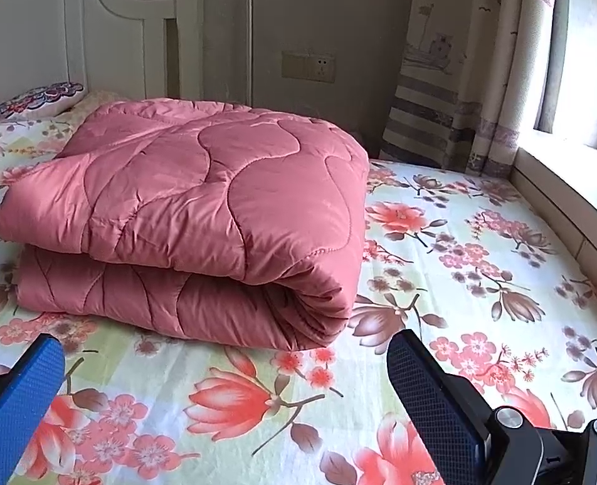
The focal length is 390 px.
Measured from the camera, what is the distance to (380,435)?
217 millimetres

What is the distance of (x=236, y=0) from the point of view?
1090 mm

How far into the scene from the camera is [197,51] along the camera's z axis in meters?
1.15

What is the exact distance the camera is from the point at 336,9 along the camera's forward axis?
109.7 centimetres

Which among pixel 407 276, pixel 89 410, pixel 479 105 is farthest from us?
pixel 479 105

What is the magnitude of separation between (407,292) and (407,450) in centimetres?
15.8

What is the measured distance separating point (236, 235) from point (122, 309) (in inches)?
4.24

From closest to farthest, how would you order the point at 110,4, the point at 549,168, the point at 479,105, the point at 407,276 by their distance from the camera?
the point at 407,276
the point at 549,168
the point at 479,105
the point at 110,4

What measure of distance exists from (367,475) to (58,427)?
0.19m

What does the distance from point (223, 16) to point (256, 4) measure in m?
0.12

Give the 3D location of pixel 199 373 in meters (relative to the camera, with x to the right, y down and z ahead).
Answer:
(-0.063, 0.088, 0.243)

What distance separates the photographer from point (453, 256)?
1.303 feet

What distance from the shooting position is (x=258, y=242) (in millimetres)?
209

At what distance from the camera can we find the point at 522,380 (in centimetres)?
25.7

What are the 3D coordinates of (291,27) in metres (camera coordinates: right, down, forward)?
(0.001, -0.701, 1.137)

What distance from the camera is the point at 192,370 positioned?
0.800ft

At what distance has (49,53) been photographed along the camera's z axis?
1.13 meters

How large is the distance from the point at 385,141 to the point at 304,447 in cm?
94.5

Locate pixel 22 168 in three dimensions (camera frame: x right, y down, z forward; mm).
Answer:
(-434, -117, 495)

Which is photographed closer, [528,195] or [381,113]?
[528,195]

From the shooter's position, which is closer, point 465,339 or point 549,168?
point 465,339

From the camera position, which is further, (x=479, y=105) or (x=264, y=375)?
(x=479, y=105)

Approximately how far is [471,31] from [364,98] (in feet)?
1.99
